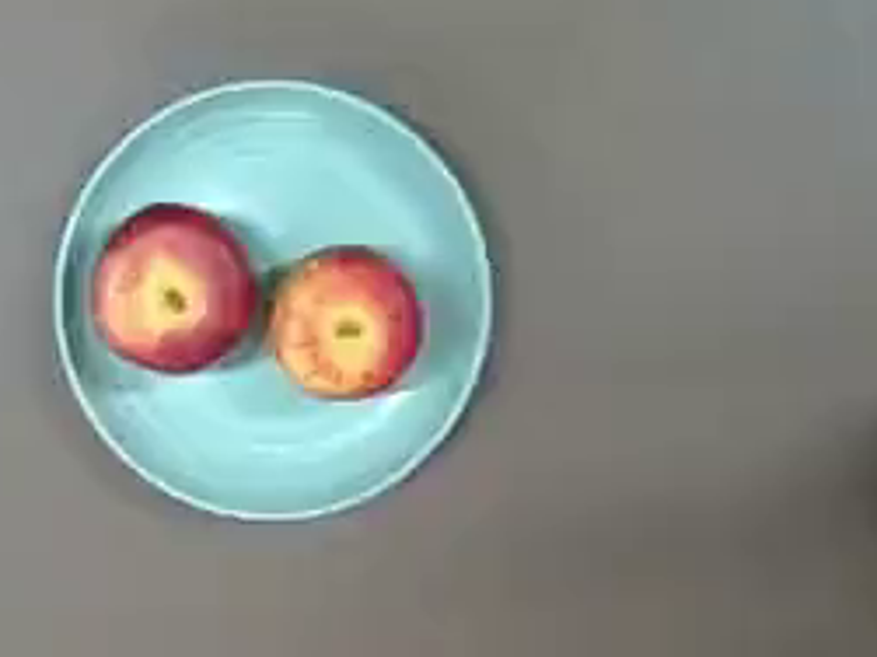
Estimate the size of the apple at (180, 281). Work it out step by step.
True span ≈ 7.0 cm
Opposite edges: (114, 348), (230, 232)
Apparent span = √((230 - 114)² + (348 - 232)²) = 164 px
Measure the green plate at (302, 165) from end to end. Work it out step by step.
True span ≈ 20.0 cm
Opposite edges: (272, 82), (272, 518)
Apparent span = 518 - 82 = 436 px
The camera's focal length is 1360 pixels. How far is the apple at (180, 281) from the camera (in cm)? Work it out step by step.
Distance = focal length · true span / apparent span = 1360 · 7.0 / 164 = 58.0 cm
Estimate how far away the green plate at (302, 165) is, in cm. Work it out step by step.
Distance = focal length · true span / apparent span = 1360 · 20.0 / 436 = 62.4 cm
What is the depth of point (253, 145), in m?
0.626
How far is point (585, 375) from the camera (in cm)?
64.9
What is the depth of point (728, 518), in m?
0.658
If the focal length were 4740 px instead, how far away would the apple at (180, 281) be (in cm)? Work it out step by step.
Distance = focal length · true span / apparent span = 4740 · 7.0 / 164 = 202.3 cm
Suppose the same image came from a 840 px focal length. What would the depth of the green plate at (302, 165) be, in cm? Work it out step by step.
Distance = focal length · true span / apparent span = 840 · 20.0 / 436 = 38.5 cm
